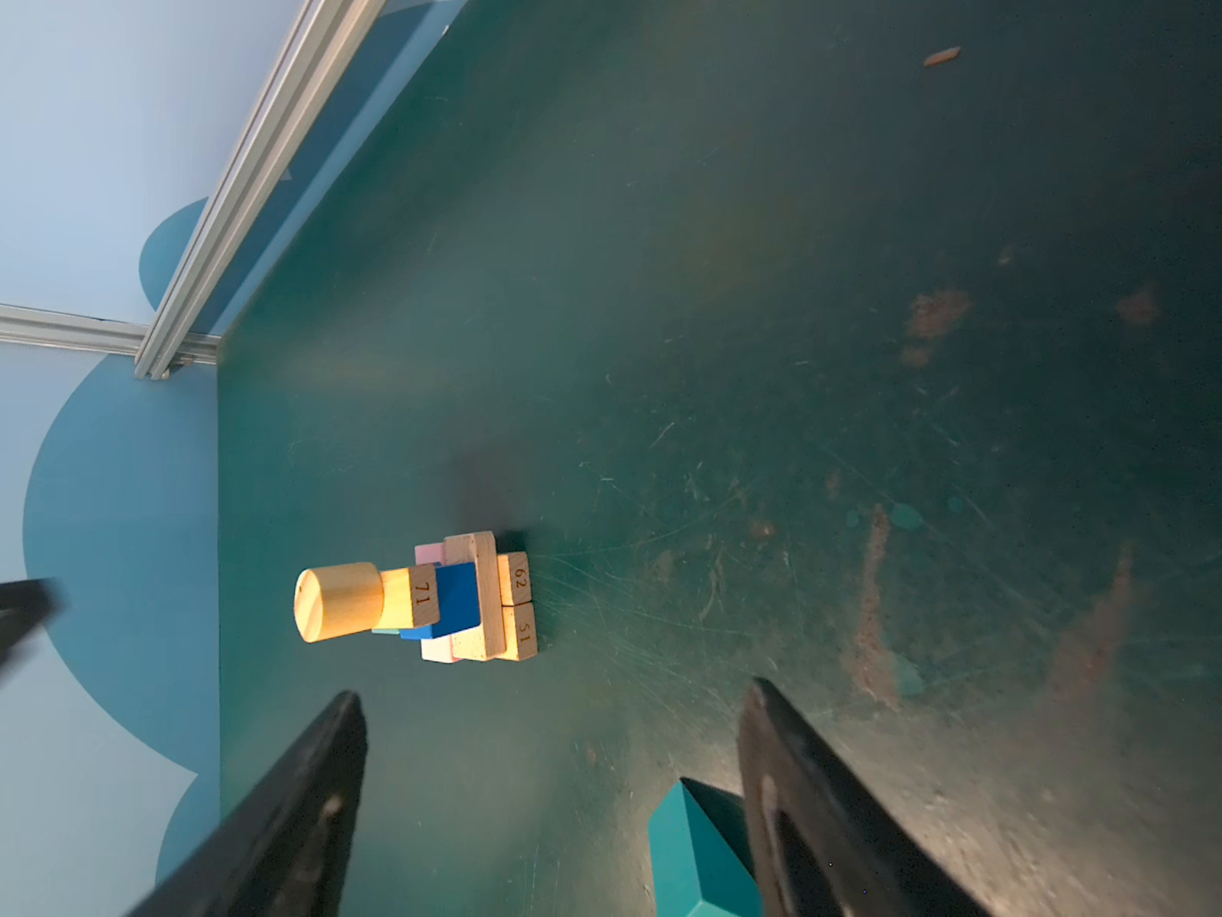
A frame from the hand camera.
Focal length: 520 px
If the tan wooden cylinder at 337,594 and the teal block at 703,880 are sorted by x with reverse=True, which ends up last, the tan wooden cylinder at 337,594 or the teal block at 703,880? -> The tan wooden cylinder
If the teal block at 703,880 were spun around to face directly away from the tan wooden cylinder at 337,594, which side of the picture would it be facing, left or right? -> Right
